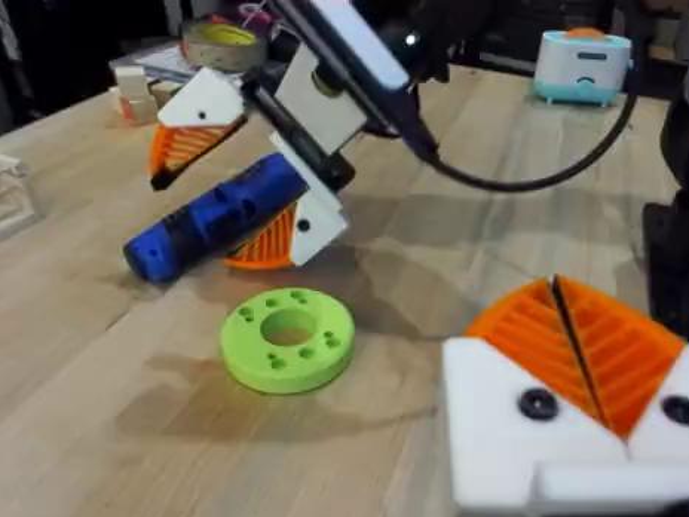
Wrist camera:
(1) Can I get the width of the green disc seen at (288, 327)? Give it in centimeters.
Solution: Approximately 8.6 cm
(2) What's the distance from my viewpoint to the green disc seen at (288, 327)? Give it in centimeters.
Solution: Approximately 38.8 cm
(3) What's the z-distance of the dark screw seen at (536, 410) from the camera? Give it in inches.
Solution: Approximately 4.4 in
